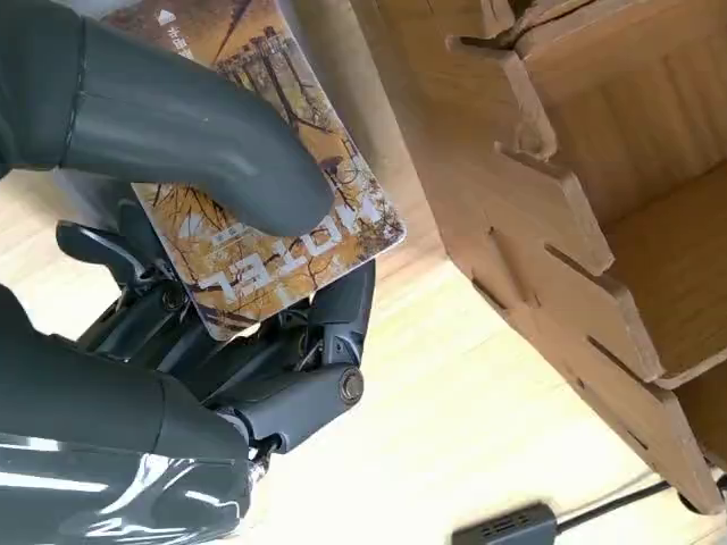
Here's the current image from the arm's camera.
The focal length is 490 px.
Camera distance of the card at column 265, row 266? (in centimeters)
About 12.0 centimeters from the camera.

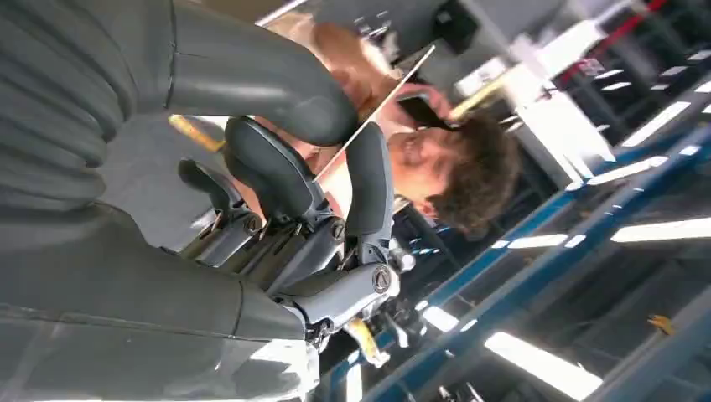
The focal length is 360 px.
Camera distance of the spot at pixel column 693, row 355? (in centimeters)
About 177.8 centimeters from the camera.

